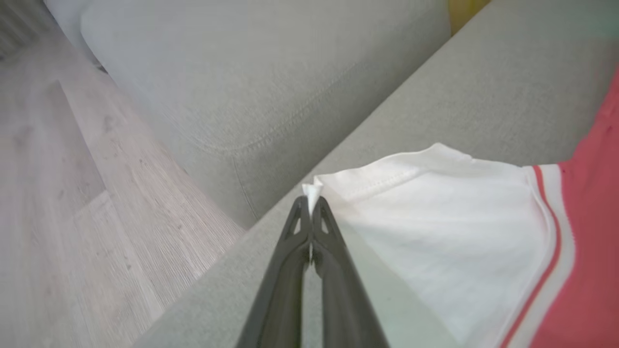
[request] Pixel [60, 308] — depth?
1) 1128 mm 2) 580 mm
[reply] 2
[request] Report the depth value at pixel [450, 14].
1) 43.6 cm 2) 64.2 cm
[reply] 1
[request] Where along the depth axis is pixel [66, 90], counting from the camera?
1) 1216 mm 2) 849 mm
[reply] 1
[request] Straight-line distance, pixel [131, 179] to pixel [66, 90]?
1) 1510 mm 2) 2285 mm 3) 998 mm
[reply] 3
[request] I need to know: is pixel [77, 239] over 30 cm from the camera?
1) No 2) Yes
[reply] 2
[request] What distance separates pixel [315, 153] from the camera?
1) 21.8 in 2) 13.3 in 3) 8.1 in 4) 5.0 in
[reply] 2
